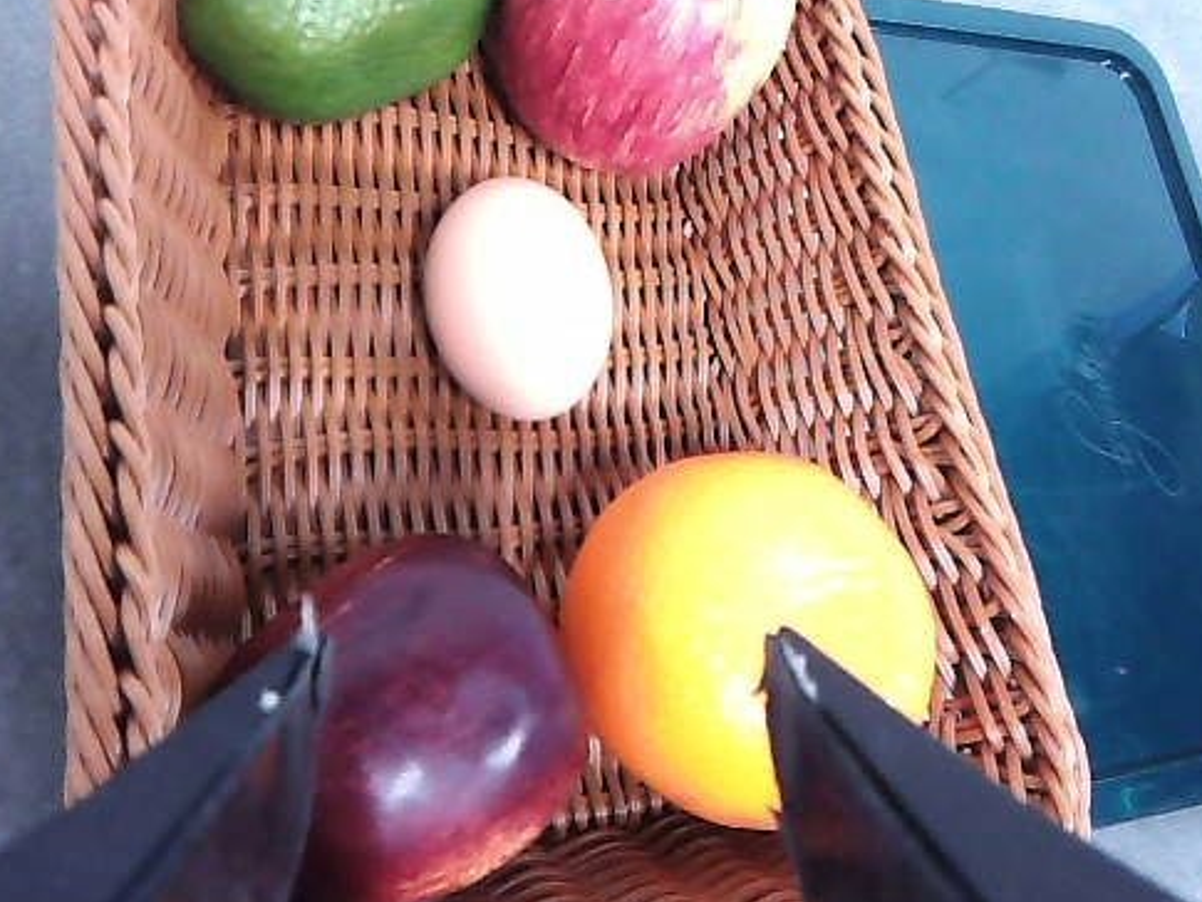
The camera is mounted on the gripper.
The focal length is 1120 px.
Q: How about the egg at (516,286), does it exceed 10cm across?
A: no
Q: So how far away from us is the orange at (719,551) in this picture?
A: ~22.3cm
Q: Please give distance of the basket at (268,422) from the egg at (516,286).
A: ~6.5cm
